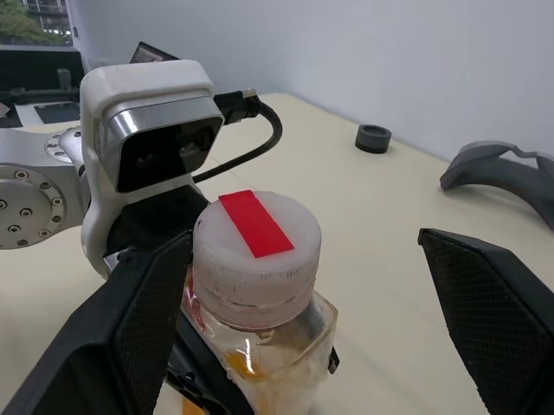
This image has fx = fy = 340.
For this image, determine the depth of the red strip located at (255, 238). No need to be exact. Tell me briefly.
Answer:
103 mm, roughly.
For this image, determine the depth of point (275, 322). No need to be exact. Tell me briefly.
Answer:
106 mm, roughly.
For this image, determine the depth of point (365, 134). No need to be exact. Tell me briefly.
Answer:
618 mm, roughly.
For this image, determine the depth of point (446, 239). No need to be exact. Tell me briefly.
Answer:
89 mm, roughly.
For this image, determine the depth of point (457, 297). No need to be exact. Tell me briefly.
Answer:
84 mm, roughly.
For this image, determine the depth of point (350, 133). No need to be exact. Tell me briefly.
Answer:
699 mm, roughly.
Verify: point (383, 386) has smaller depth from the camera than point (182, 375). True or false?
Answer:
False
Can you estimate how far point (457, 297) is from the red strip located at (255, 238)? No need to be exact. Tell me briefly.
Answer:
Roughly 56 mm in a straight line.
